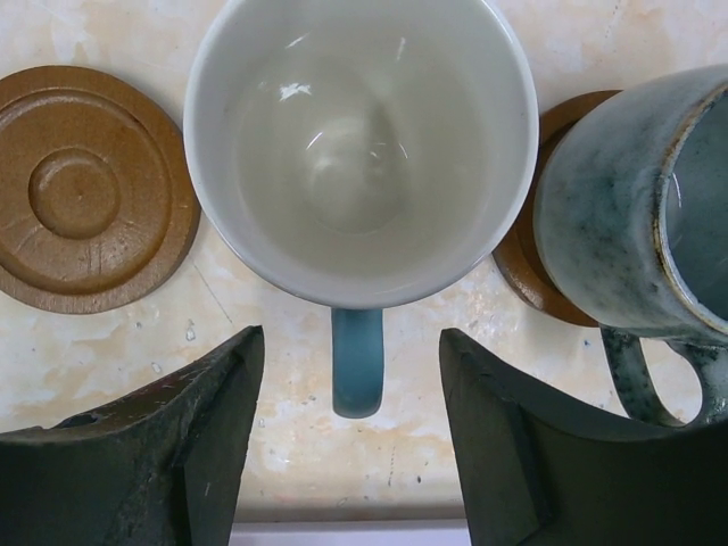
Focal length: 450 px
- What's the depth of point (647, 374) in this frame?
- approximately 18.4 cm
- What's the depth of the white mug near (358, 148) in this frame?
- approximately 19.1 cm
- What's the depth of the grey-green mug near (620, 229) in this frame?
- approximately 13.2 cm
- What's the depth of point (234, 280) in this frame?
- approximately 21.4 cm
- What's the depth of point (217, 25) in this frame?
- approximately 9.7 cm
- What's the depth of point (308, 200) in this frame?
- approximately 19.5 cm
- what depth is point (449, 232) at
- approximately 11.8 cm
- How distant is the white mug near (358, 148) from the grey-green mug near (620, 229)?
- approximately 10.7 cm
